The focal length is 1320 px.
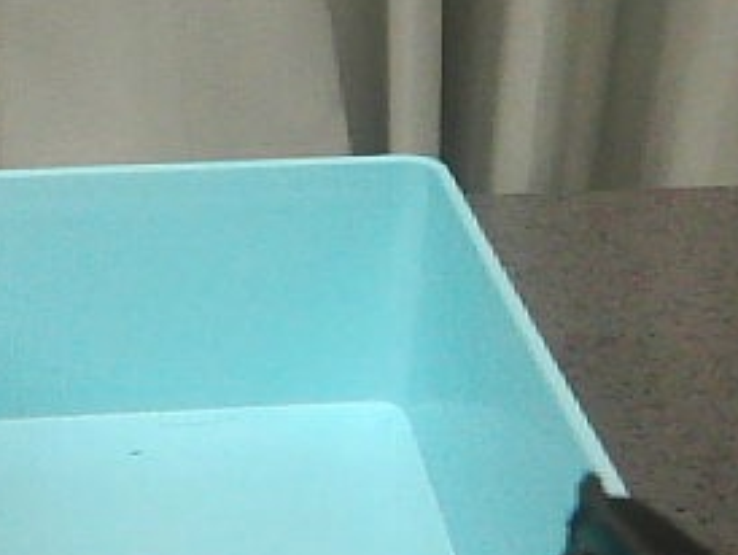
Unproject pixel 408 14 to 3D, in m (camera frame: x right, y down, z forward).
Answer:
(0.018, -0.126, 0.638)

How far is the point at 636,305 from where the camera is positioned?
1.976 ft

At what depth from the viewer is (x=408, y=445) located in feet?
1.592

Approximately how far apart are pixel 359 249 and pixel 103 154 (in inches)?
9.37

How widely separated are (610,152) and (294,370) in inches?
11.93

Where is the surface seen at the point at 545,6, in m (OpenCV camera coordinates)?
(0.086, -0.133, 0.660)

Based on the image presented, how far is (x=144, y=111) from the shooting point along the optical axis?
655 millimetres

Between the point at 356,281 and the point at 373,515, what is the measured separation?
0.285 feet

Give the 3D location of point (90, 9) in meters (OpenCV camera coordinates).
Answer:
(-0.135, -0.130, 0.631)

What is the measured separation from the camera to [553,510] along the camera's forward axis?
1.084ft

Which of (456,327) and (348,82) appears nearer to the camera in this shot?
(456,327)

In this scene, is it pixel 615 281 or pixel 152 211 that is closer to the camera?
pixel 152 211

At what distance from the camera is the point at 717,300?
0.609 m

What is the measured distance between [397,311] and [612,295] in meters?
0.158

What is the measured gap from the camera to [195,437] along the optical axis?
485 millimetres

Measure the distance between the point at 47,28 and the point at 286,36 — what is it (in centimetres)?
11.7

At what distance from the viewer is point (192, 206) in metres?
0.460

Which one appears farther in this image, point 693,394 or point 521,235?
point 521,235

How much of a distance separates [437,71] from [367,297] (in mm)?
207

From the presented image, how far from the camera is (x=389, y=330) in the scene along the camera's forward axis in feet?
1.622

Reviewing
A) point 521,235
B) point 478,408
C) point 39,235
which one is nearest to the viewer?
point 478,408

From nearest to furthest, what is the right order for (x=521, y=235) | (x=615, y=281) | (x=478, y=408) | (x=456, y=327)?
(x=478, y=408), (x=456, y=327), (x=615, y=281), (x=521, y=235)

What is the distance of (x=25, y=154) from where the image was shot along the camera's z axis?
66.7 centimetres
